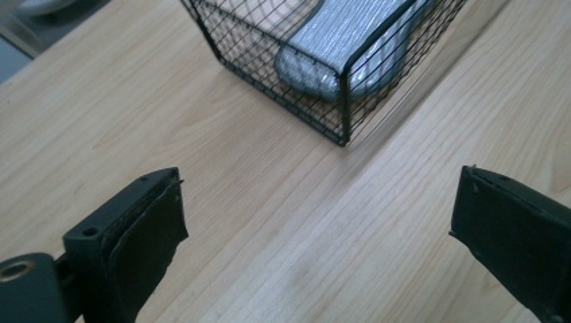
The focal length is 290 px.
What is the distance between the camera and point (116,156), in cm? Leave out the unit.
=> 25.4
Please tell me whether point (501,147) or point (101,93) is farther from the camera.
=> point (101,93)
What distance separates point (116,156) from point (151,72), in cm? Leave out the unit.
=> 9.5
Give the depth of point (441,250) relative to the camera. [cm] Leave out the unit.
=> 17.0
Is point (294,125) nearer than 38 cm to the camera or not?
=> yes
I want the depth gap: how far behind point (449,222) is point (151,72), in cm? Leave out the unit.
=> 11.7
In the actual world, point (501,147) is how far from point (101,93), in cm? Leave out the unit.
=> 35.0
